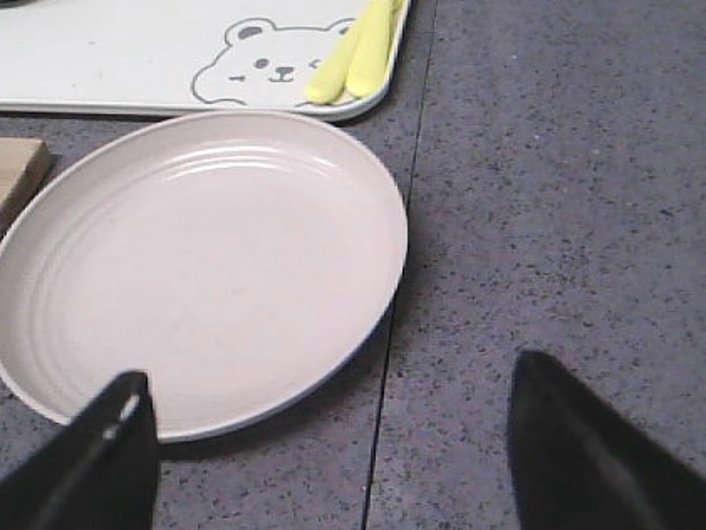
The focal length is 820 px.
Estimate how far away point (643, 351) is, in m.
0.332
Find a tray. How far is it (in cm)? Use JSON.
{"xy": [141, 27], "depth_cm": 57.8}
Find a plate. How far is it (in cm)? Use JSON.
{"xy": [217, 254], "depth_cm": 40.7}
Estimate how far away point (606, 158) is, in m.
0.414
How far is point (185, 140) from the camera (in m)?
0.452
